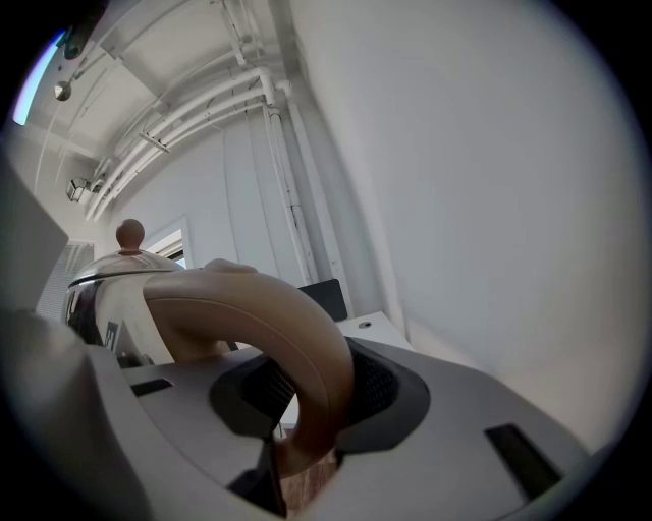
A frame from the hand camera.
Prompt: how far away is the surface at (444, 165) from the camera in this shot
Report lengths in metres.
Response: 0.282 metres.

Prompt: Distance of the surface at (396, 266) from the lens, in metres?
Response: 0.729 metres.

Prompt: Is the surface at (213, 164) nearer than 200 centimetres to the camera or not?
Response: Yes.

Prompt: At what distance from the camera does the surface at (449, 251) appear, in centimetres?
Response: 36.3 centimetres.

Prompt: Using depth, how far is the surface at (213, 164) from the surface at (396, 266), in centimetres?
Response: 176.8 centimetres.

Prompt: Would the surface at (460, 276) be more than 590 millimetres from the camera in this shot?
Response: No.

